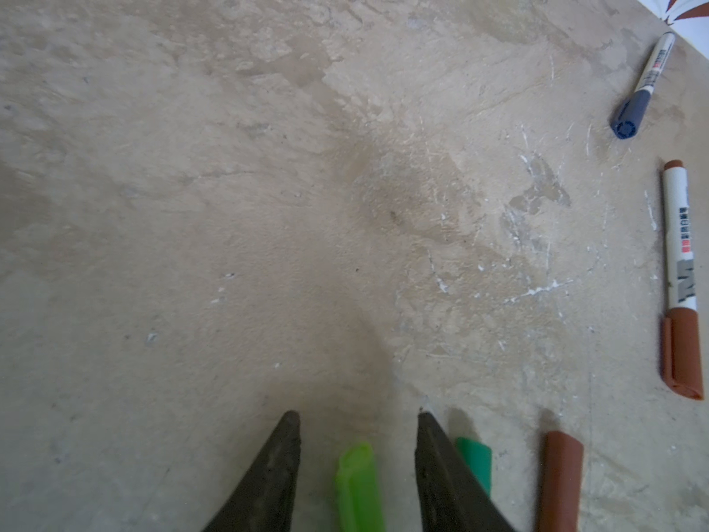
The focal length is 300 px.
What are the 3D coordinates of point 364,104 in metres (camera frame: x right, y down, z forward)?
(0.005, -0.073, 0.144)

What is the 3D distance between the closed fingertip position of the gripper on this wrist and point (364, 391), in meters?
0.02

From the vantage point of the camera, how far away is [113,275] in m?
0.10

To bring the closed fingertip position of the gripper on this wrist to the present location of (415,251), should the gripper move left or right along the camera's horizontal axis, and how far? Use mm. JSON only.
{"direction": "right", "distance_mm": 27}

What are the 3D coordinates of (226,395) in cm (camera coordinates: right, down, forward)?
(-4.1, 3.9, 9.7)

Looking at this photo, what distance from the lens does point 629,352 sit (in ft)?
0.49

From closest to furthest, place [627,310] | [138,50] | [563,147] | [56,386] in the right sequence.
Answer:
1. [56,386]
2. [138,50]
3. [627,310]
4. [563,147]

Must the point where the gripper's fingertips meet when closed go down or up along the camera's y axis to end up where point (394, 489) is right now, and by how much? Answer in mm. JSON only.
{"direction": "down", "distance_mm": 21}

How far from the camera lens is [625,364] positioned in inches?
5.75

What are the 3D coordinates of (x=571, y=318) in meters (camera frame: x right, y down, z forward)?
(0.106, 0.024, 0.144)

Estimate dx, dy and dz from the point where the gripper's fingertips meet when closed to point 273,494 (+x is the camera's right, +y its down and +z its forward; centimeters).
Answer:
(-1.9, -0.2, -2.7)

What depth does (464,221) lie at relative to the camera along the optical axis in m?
0.14

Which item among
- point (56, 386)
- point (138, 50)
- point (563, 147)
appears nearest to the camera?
point (56, 386)

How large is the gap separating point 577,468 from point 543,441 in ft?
0.04

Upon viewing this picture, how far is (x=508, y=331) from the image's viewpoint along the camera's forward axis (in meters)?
0.13

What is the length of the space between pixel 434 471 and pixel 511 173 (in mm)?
142

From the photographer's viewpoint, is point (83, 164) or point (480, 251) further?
point (480, 251)

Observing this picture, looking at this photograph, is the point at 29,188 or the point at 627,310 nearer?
the point at 29,188

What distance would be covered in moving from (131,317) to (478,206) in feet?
0.48

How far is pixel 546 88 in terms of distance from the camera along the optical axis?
187 millimetres

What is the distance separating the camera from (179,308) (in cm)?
10.0

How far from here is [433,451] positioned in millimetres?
77

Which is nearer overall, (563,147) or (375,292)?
(375,292)

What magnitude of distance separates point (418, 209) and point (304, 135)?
0.06 meters

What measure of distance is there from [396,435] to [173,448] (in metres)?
0.07

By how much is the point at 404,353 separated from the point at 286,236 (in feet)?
0.21

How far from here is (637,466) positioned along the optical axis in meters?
0.13
